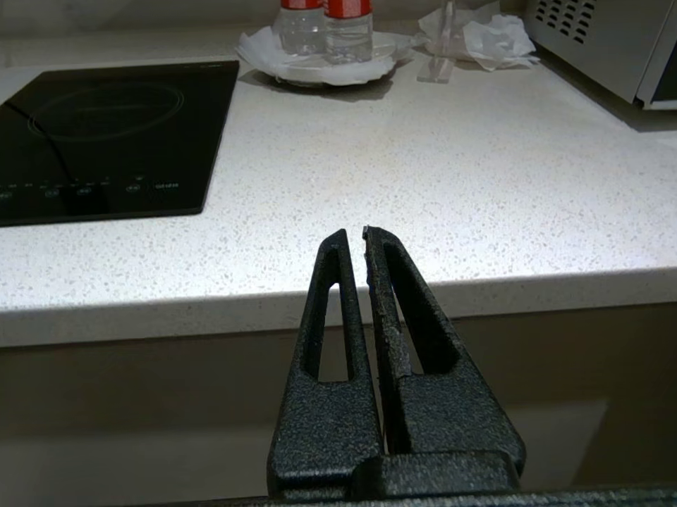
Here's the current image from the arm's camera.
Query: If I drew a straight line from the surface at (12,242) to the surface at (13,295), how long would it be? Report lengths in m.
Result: 0.073 m.
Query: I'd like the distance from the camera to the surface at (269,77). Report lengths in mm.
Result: 669 mm.
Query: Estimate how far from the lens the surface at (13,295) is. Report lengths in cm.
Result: 32.1 cm.
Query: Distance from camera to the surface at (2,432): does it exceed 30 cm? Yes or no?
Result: Yes.
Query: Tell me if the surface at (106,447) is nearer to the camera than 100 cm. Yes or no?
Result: Yes.
